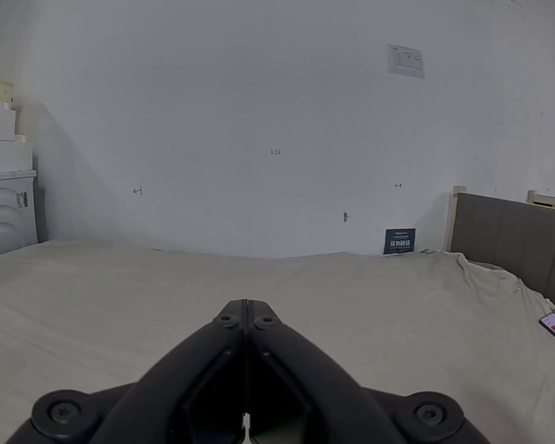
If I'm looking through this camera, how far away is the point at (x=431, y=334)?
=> 581 millimeters.
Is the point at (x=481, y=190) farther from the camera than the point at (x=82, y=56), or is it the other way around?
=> The point at (x=481, y=190).
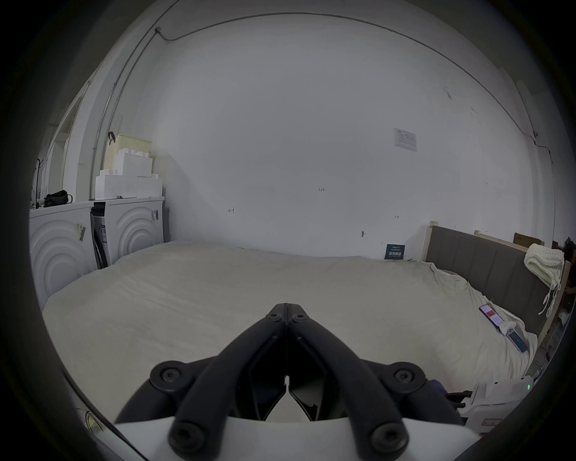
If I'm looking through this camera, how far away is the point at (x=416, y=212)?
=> 1108 millimeters.
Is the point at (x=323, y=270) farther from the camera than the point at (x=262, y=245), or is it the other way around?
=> The point at (x=262, y=245).
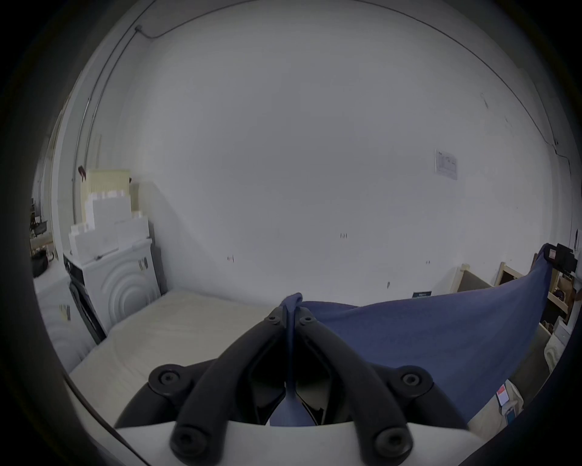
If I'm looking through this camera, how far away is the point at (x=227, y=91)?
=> 775 millimeters.
